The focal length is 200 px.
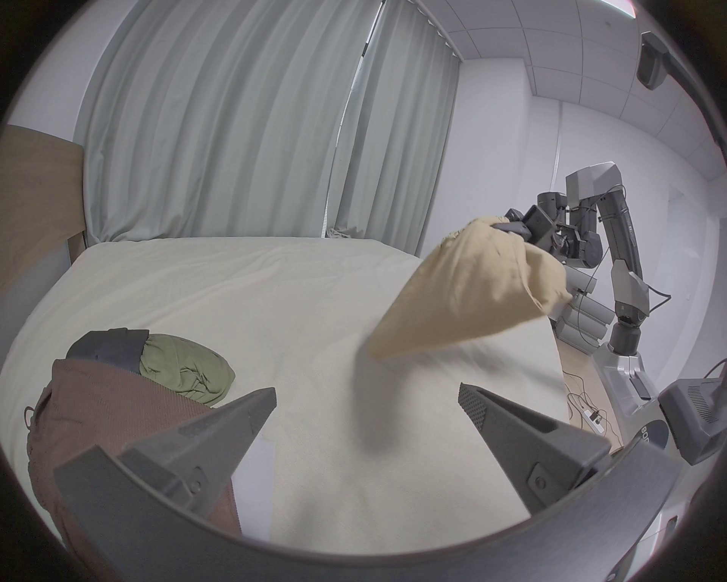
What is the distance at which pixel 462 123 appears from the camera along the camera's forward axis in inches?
64.31

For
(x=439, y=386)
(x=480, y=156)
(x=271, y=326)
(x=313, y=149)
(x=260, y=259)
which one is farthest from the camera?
(x=480, y=156)

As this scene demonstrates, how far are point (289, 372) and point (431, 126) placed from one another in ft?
7.495

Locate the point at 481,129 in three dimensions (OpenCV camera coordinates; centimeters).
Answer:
(128.7, -176.9, 154.9)

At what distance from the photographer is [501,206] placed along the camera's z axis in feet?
5.523

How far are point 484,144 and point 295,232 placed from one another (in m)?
2.148

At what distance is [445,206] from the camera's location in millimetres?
1982

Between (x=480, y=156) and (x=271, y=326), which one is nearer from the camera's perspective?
(x=271, y=326)

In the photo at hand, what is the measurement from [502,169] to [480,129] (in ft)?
1.761

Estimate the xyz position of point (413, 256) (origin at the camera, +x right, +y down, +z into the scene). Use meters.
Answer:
(0.364, -0.253, 1.389)

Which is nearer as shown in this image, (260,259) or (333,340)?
(333,340)

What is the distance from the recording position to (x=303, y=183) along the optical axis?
3.688ft

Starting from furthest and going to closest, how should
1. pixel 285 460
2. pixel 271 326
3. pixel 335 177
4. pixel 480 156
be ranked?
pixel 480 156 > pixel 335 177 > pixel 271 326 > pixel 285 460

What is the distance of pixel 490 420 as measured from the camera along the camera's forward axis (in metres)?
0.066

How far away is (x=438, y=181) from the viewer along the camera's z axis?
1.953 metres

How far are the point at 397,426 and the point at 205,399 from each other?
0.805 ft

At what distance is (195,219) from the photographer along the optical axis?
0.792 meters

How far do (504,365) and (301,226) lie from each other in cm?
131.1

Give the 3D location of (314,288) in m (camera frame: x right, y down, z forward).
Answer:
(-0.142, -0.010, 0.553)

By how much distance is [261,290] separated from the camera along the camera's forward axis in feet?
1.528

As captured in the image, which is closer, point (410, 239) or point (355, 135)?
point (355, 135)

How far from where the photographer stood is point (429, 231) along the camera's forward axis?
2132mm

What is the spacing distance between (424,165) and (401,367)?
2.030 meters
